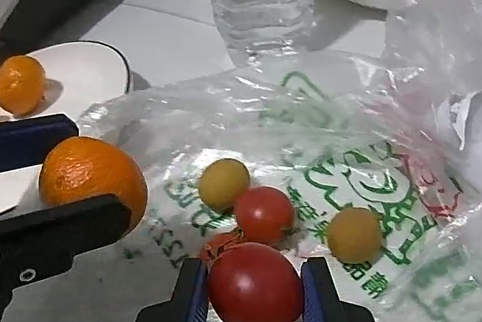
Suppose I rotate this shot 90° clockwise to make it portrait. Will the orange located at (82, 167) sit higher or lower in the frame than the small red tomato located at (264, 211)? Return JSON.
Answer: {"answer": "higher"}
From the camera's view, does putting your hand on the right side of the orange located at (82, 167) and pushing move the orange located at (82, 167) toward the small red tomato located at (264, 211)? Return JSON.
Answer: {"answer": "no"}
